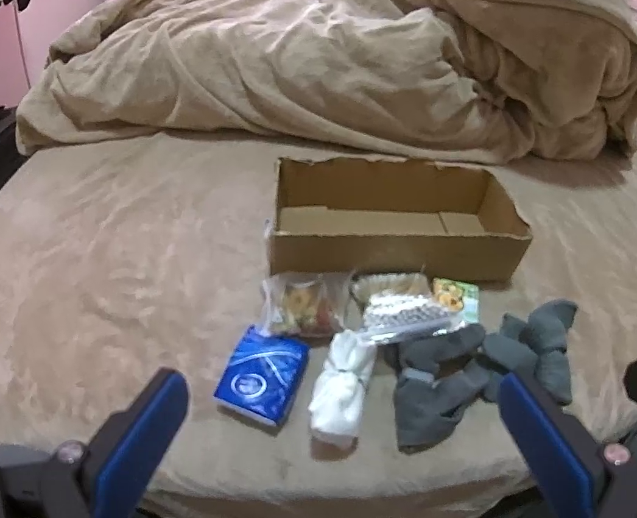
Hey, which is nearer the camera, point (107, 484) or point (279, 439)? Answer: point (107, 484)
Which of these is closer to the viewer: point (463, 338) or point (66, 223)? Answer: point (463, 338)
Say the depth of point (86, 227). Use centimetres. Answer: 41.6
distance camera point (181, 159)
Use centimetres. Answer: 53.0
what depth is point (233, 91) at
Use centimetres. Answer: 52.8
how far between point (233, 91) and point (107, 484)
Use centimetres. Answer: 56.4
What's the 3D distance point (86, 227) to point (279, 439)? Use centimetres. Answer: 35.7
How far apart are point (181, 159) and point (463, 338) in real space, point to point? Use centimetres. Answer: 46.2
